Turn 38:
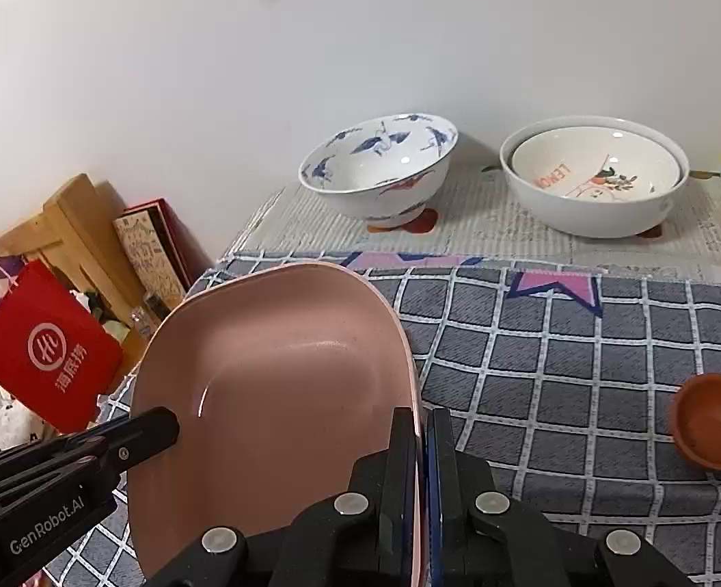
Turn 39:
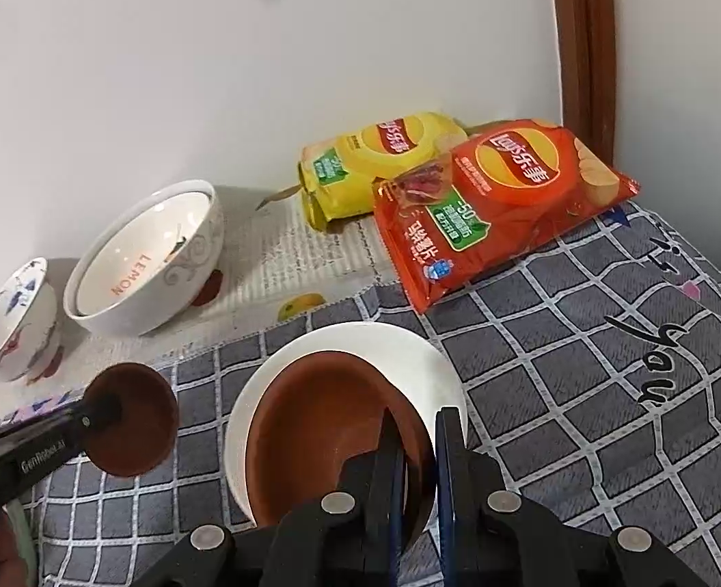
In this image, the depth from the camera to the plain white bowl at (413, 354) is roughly 21.1 cm.
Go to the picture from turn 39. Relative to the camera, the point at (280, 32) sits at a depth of 37.9 cm.
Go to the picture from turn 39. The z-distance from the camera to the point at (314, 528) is 6.9 cm.
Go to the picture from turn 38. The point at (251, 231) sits 56.6 cm from the camera.
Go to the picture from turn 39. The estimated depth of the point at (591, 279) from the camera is 27.2 cm.
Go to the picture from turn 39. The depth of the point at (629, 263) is 26.4 cm.
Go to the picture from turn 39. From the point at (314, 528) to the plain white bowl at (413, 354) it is 14.7 cm.
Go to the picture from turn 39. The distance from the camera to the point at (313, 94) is 43.1 cm.
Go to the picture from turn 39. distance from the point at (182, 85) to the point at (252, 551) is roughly 45.8 cm
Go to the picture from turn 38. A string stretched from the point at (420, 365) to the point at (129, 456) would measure 22.3 cm.
